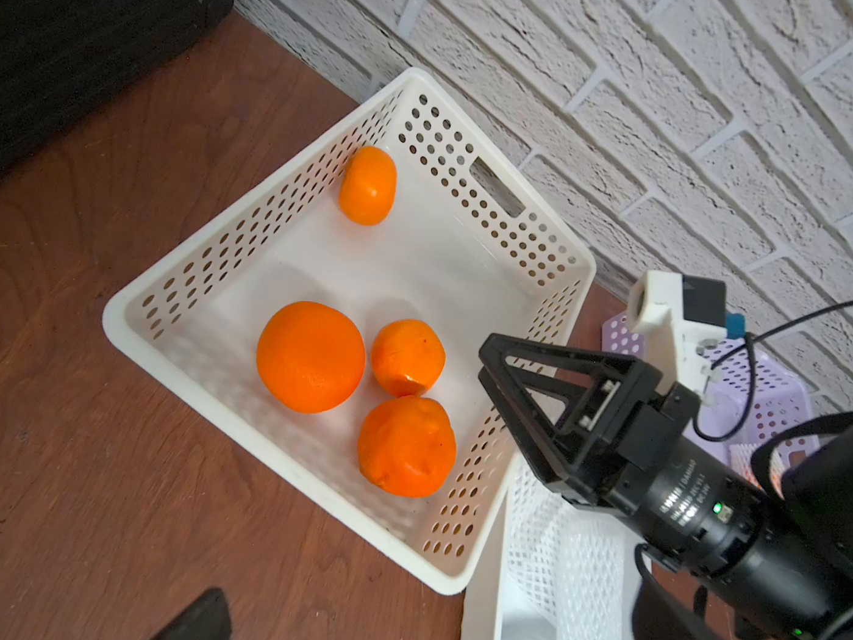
> The orange near (x=311, y=351) won't move. To reach it, does the fruit near (x=368, y=181) go up or down in the image?
A. up
B. down
B
> In this photo, with respect to the white basket near (x=478, y=270), does the orange near (x=311, y=351) appear left or right?
A. right
B. left
B
> would the white basket near (x=478, y=270) travel farther from the camera or closer to it on its way to the orange near (x=311, y=351)?
A. farther
B. closer
B
